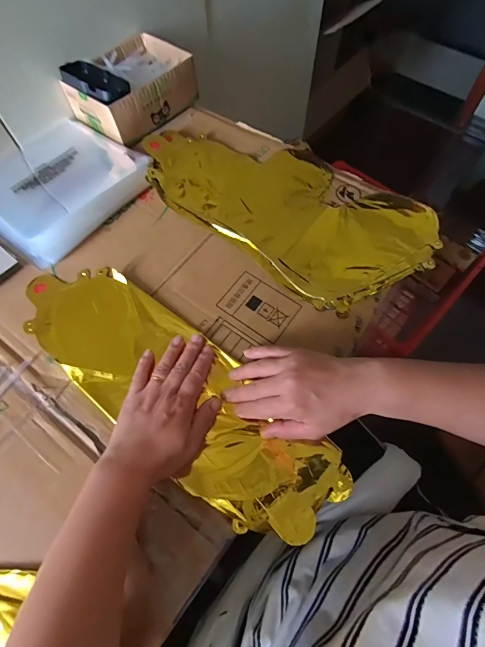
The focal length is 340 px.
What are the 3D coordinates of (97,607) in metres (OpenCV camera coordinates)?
(-0.109, 0.212, 0.255)

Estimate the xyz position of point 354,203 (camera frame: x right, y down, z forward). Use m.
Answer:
(0.166, -0.179, 0.508)

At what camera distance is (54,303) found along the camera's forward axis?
44.0cm

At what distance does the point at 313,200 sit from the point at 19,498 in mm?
523

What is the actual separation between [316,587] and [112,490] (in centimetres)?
24.4

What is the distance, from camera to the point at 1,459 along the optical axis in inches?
14.30

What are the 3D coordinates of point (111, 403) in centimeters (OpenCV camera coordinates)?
(-14.8, 9.0, 38.5)

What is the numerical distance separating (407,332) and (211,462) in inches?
27.69

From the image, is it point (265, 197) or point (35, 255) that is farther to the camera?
point (265, 197)

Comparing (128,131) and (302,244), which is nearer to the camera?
(302,244)

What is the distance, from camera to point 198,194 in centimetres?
51.5

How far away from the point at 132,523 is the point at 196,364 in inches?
6.34

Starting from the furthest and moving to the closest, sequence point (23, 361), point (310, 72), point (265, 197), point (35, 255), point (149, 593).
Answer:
point (310, 72) > point (265, 197) > point (35, 255) > point (23, 361) > point (149, 593)

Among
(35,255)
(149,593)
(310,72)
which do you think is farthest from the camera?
(310,72)

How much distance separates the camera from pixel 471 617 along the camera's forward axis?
20.2 centimetres

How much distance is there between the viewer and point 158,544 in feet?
1.08

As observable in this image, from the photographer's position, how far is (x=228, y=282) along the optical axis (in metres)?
0.45

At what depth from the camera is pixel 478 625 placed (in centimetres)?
19.9

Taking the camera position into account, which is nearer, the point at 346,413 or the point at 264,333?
the point at 346,413

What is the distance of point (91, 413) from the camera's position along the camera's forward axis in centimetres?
38.0

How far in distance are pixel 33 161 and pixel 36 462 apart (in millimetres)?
524

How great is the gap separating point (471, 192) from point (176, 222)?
1.79 metres

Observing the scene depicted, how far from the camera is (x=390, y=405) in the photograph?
12.86 inches
